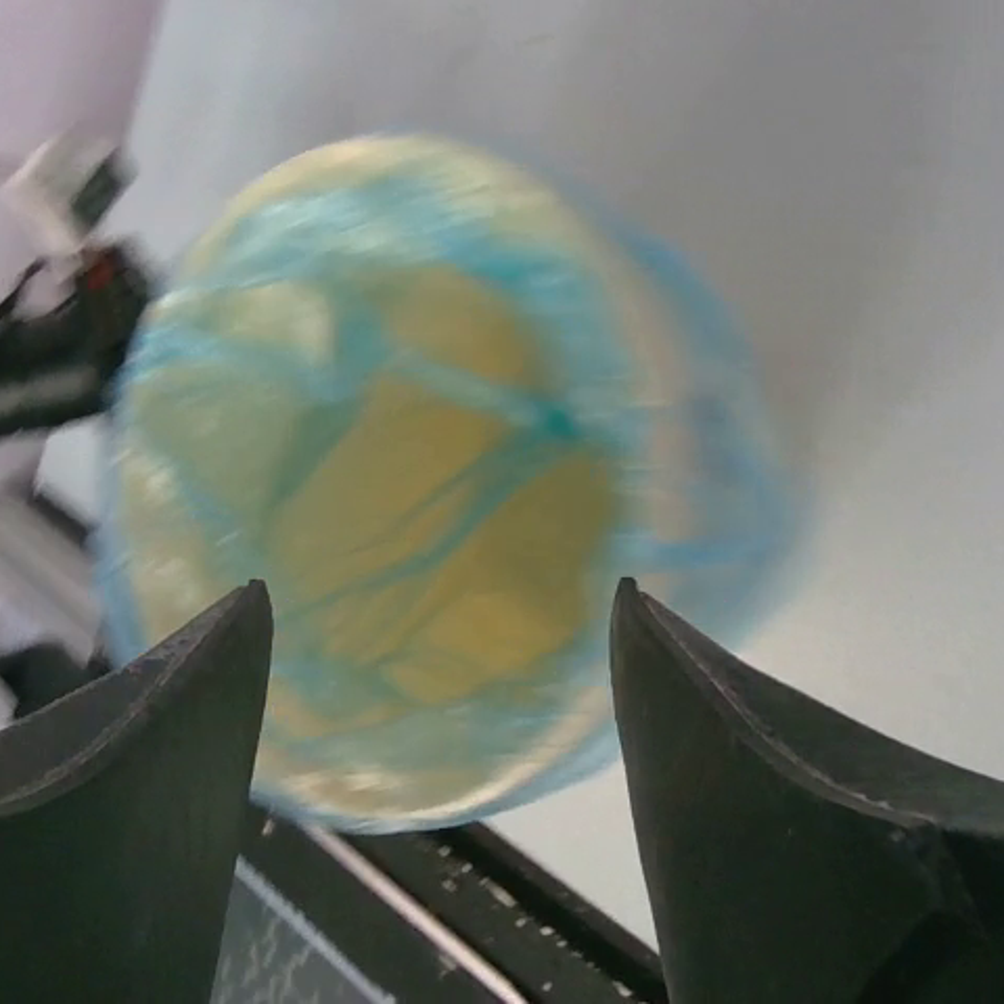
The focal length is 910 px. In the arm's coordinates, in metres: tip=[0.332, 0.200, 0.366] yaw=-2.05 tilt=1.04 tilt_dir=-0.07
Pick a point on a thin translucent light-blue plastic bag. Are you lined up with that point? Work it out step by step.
Thin translucent light-blue plastic bag: pixel (442, 434)
Going straight down, the gripper lands at: (845, 546)
Offset right in the image ≈ -0.099 m
Offset up in the image ≈ 0.045 m
Image right, in the arm's axes = (cos(yaw), sin(yaw)) = (cos(-2.05), sin(-2.05)) = (-0.461, -0.887)
Image up, in the arm's axes = (-sin(yaw), cos(yaw)) = (0.887, -0.461)
Move = offset right × image right + offset up × image up = -0.099 × (-0.461, -0.887) + 0.045 × (0.887, -0.461) = (0.086, 0.067) m
New position = tip + move = (0.332, 0.200) + (0.086, 0.067) = (0.418, 0.267) m
Distance to move = √(0.086² + 0.067²) = 0.109 m
Lined up (within 0.02 m)? 0.109 ≥ 0.02, so no
